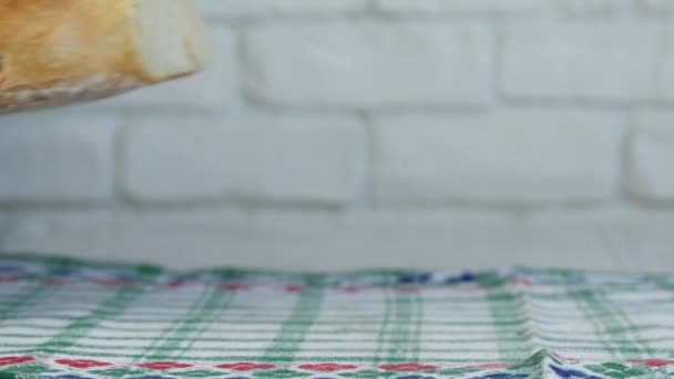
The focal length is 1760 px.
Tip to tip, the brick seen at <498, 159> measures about 0.20 metres.
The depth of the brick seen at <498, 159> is 1.45 metres.
